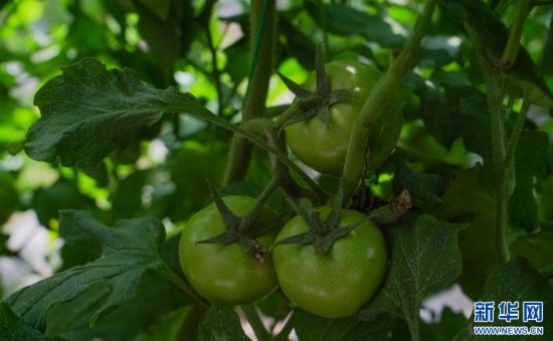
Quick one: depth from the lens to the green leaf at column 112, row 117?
Around 63.7 cm.
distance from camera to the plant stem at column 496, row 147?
Roughly 64.0 cm from the viewpoint.
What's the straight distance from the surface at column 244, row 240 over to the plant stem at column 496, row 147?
Estimated: 16.4 cm.
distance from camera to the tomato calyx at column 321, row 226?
62.1 cm from the camera.
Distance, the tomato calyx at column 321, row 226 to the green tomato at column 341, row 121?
Somewhere around 6.5 cm.
